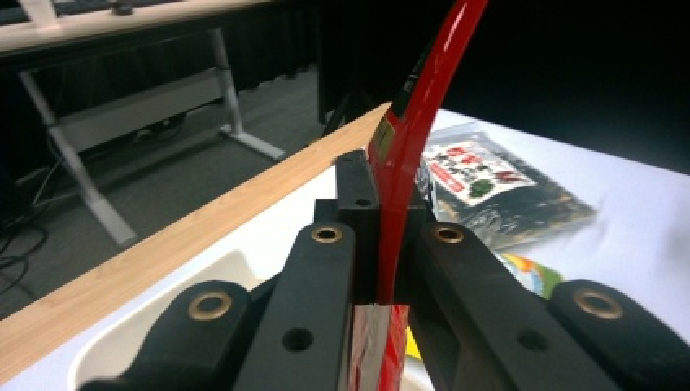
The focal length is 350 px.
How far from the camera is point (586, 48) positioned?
2.241 feet

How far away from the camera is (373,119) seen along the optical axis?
675mm

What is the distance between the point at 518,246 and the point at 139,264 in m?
0.424

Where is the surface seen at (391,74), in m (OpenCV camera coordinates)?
(0.186, -0.488, 1.416)

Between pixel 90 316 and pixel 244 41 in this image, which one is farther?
pixel 244 41

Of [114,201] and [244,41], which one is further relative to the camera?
[244,41]

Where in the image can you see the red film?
(404, 153)

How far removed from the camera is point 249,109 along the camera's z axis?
2.225m

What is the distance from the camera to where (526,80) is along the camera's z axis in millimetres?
779

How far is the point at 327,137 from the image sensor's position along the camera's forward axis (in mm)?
623

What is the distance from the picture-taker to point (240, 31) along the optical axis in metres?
2.211

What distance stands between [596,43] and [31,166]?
75.63 inches

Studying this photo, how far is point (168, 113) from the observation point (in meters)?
1.616

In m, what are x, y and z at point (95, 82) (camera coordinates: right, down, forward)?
(-1.122, -0.510, 1.573)

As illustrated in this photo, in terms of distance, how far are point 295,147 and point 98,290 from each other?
4.919ft

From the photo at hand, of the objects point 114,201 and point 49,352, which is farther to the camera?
point 114,201

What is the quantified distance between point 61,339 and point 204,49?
1.903m

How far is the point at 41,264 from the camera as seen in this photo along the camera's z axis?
1.263 m
